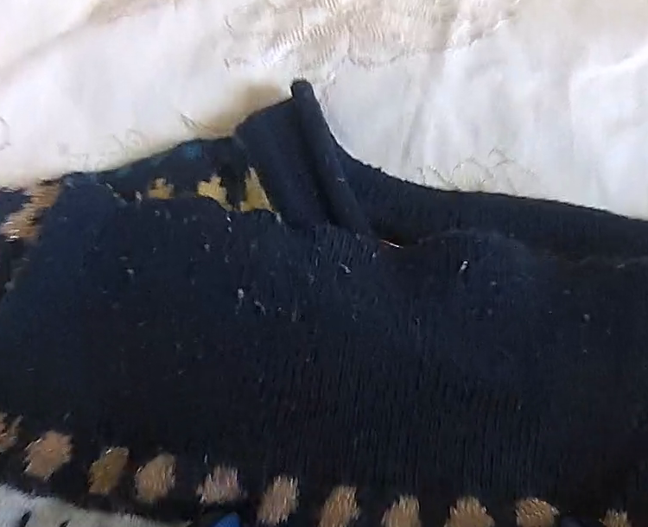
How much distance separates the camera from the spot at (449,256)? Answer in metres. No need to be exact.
0.16 m.
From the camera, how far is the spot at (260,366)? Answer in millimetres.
144 mm.
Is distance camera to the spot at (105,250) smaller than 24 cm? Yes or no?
Yes.
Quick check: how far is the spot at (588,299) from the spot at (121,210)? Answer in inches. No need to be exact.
5 in.
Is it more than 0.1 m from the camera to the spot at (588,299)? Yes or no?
Yes.
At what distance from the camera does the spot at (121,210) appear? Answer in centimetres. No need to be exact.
17 cm.
